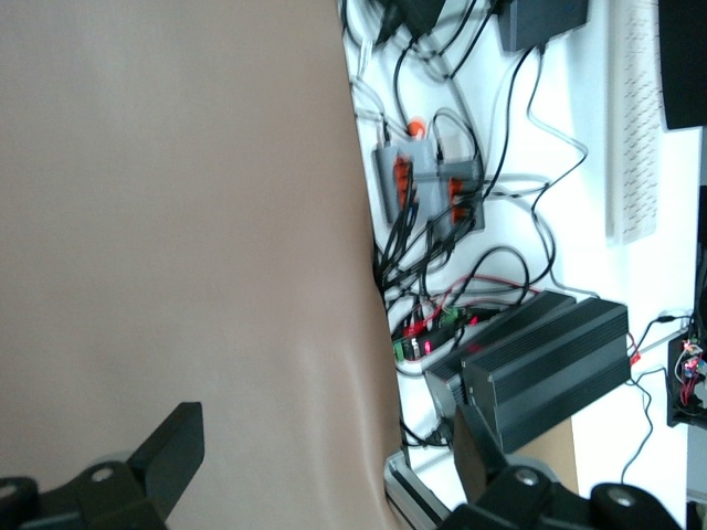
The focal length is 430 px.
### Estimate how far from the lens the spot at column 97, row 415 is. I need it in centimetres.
40.2 cm.

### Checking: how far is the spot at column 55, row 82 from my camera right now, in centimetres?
35.3 cm.

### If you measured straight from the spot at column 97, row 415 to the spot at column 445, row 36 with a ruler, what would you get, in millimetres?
554 mm.

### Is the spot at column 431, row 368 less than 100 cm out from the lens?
Yes.

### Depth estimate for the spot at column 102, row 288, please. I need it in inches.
15.3 in.

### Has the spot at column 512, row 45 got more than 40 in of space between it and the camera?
No.

